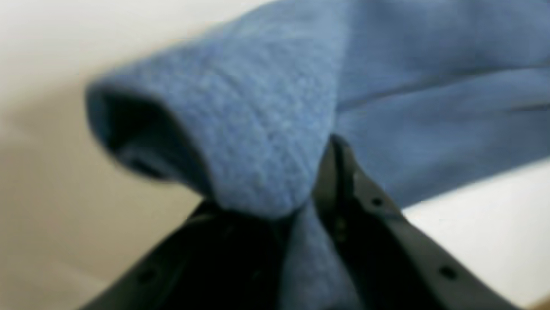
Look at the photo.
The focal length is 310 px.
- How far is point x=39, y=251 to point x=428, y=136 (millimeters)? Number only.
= 236
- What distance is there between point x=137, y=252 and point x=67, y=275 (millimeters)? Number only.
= 39
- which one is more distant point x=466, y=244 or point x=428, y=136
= point x=466, y=244
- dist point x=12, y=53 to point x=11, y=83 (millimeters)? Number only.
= 16
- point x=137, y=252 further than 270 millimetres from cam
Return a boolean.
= False
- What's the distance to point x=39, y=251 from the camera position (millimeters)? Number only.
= 173
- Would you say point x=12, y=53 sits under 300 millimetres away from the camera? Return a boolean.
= True
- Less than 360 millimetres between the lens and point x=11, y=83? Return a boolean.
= True
